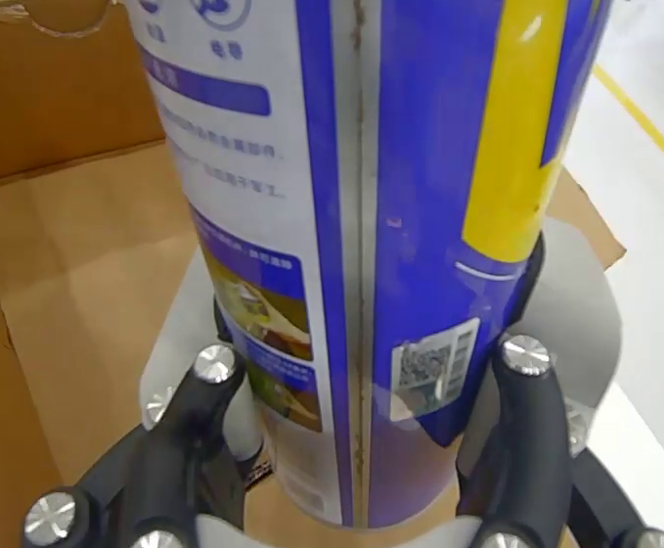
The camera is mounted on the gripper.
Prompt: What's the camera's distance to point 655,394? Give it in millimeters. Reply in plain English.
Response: Measured from the camera, point 655,394 is 1253 millimeters away.

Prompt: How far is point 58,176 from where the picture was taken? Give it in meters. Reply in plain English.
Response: Measured from the camera, point 58,176 is 0.394 meters away.

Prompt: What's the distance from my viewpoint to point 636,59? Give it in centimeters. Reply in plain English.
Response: The camera sees point 636,59 at a depth of 209.2 centimeters.

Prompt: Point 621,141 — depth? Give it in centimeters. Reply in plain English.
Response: In this image, the depth of point 621,141 is roughly 173.1 centimeters.

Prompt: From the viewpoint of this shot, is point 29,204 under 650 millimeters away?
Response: Yes

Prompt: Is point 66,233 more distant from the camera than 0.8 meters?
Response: No

